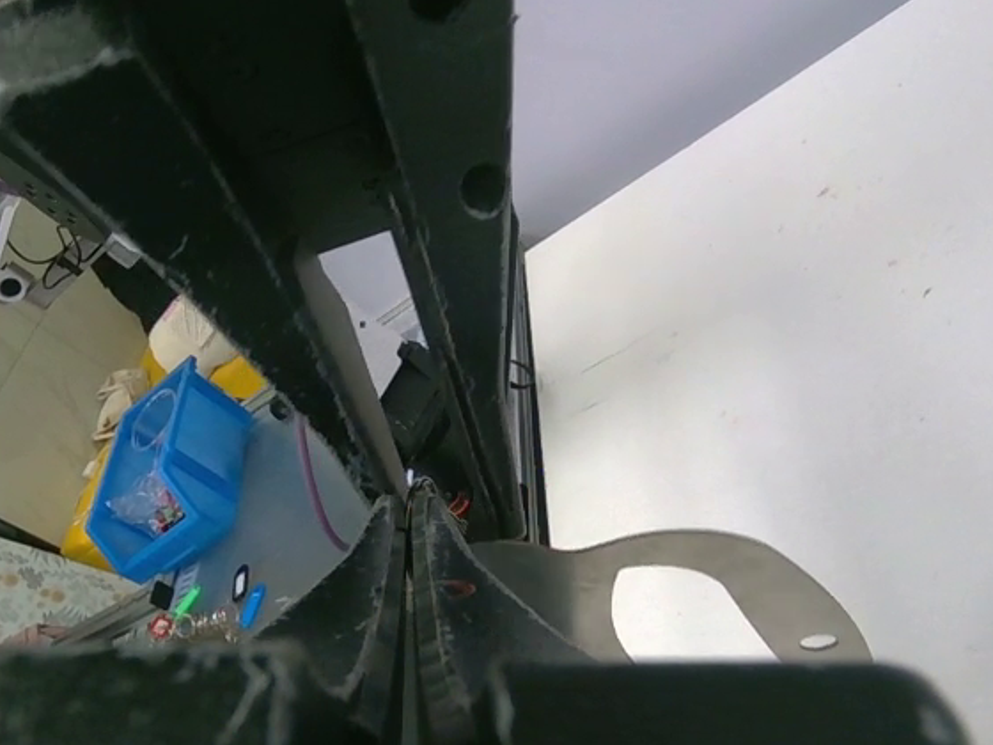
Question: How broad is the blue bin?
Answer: 9.6 inches.

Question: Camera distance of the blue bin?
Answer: 35.6 inches.

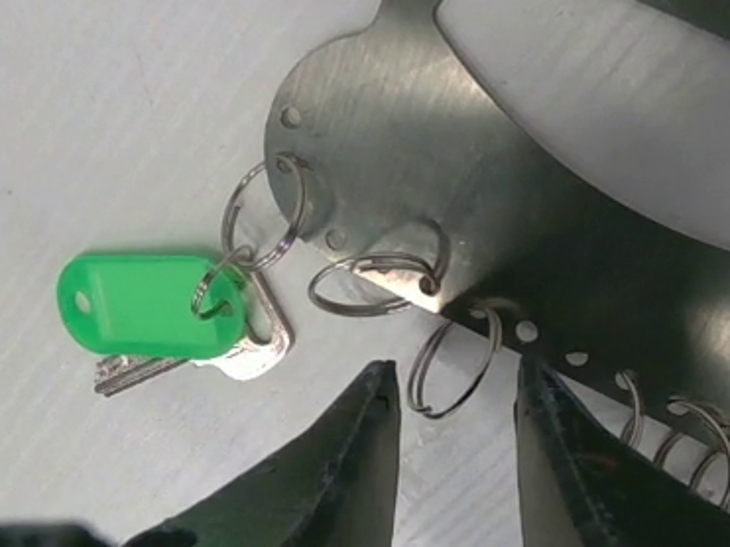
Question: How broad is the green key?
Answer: 0.9 inches.

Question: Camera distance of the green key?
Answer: 7.0 inches.

